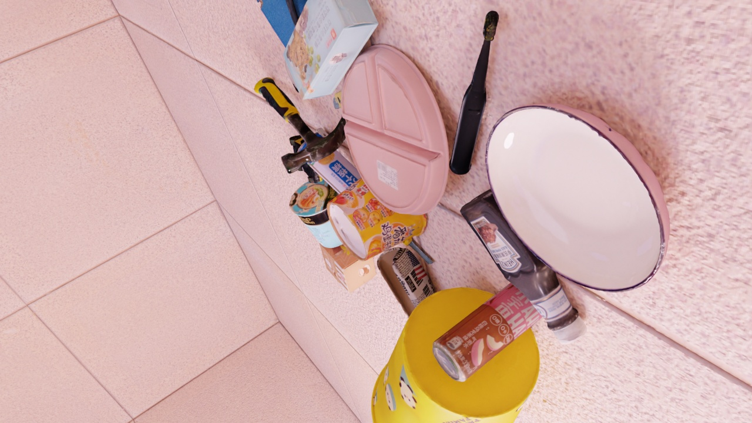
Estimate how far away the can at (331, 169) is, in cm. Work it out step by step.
Endpoints: (308, 164), (360, 177)
Real span ≈ 9.3 cm
Apparent span = √((360 − 308)² + (177 − 164)²) = 54 px
Focal length ≈ 540 px
Distance from the camera = focal length × real span / apparent span = 540 × 9.3 / 54 = 93.0 cm
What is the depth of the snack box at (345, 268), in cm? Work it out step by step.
Endpoints: (326, 268), (375, 268)
Real span ≈ 10.8 cm
Apparent span = 375 − 326 = 49 px
Distance from the camera = focal length × real span / apparent span = 540 × 10.8 / 49 = 119.0 cm
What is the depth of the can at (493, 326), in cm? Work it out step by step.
Endpoints: (441, 368), (527, 299)
Real span ≈ 13.6 cm
Apparent span = √((527 − 441)² + (368 − 299)²) = 110 px
Distance from the camera = focal length × real span / apparent span = 540 × 13.6 / 110 = 66.8 cm
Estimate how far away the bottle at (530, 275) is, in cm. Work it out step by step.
Endpoints: (471, 201), (579, 337)
Real span ≈ 20.1 cm
Apparent span = √((579 − 471)² + (337 − 201)²) = 174 px
Distance from the camera = focal length × real span / apparent span = 540 × 20.1 / 174 = 62.4 cm
